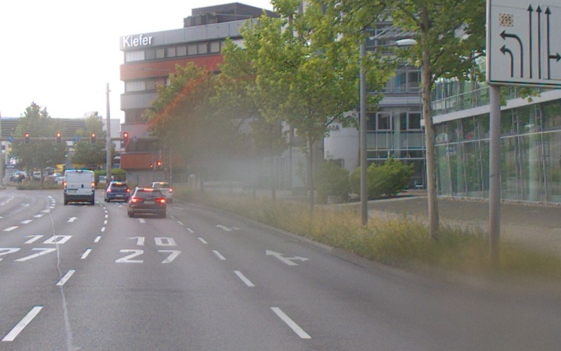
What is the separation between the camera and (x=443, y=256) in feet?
61.9

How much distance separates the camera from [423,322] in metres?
12.3

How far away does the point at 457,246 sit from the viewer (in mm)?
18861

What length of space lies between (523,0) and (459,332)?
7240 mm

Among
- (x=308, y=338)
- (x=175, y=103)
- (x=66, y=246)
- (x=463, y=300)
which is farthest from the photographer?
(x=175, y=103)

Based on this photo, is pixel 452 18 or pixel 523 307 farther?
pixel 452 18

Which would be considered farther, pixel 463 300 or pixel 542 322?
pixel 463 300

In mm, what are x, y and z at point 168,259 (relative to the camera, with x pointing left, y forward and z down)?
(2561, 22027, 1852)

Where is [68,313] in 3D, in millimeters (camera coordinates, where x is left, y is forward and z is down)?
(2721, 12180, 1693)

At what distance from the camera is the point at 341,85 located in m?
38.0

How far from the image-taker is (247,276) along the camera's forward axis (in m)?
18.1

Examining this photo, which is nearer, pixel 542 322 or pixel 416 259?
pixel 542 322

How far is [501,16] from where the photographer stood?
1650 centimetres

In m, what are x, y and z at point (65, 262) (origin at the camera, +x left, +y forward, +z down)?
(4.69, 20.76, 1.81)

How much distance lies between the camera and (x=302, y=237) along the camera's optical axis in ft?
101

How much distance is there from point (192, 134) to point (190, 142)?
2.36 m

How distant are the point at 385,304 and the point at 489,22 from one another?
4.97m

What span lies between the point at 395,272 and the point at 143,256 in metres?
6.40

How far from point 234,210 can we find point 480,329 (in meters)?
41.2

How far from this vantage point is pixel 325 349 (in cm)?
990

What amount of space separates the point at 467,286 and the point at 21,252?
11.9 meters

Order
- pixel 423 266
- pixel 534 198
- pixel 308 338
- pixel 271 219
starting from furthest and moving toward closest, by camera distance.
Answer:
pixel 534 198, pixel 271 219, pixel 423 266, pixel 308 338

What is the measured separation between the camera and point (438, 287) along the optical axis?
1669 centimetres
